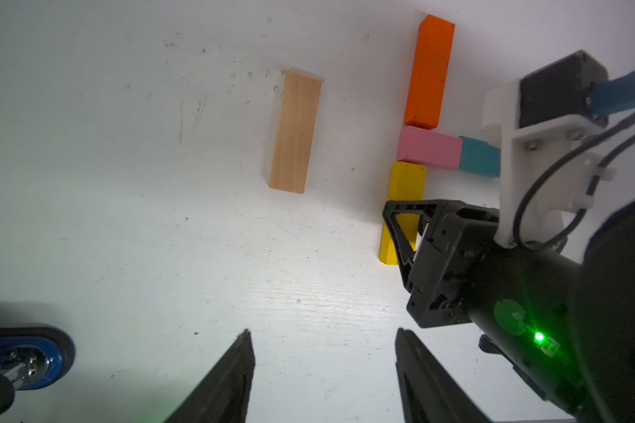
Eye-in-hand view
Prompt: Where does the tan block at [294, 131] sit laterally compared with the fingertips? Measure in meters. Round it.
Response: 0.03 metres left

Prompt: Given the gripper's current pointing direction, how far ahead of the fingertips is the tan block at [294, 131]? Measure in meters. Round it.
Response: About 0.14 metres

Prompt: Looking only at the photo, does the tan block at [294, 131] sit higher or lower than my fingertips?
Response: Higher

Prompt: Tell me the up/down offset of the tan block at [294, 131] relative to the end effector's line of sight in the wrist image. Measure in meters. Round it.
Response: 0.05 metres up

